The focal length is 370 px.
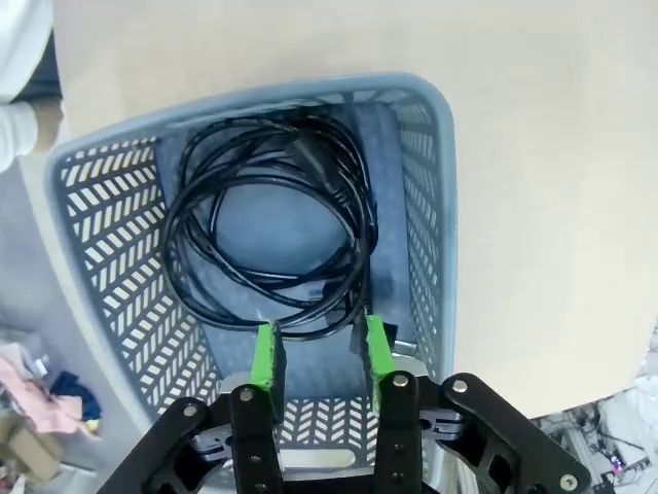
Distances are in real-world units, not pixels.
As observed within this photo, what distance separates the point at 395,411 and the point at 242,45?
26.8cm

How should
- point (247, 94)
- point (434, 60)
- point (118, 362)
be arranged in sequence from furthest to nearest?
1. point (434, 60)
2. point (118, 362)
3. point (247, 94)

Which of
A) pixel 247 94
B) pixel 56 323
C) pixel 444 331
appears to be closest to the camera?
pixel 247 94

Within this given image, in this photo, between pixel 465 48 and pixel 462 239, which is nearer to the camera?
pixel 465 48

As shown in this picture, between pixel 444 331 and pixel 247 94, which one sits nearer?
pixel 247 94

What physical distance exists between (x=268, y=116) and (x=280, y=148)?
2.6cm

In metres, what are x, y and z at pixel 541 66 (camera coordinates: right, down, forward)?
(0.166, -0.147, 0.236)

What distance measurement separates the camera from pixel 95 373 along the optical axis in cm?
171.0

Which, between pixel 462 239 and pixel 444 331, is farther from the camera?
pixel 462 239

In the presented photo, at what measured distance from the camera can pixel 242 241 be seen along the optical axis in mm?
315

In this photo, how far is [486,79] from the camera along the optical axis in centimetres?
24.7

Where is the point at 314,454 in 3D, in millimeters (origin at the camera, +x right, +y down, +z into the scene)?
(-16, 186, 311)

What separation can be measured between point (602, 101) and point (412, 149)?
0.194 meters

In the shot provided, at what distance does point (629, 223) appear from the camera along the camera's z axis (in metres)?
0.279

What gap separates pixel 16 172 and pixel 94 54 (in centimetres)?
153.1

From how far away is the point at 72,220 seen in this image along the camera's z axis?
19.1 centimetres

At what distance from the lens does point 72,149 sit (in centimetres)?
16.4

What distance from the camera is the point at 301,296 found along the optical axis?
330 millimetres

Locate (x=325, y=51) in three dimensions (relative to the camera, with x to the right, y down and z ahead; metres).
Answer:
(-0.004, -0.148, 0.249)

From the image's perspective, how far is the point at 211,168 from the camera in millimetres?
270

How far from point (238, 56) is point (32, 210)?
164.4cm

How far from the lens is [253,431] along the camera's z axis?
0.087m

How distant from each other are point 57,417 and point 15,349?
578 mm
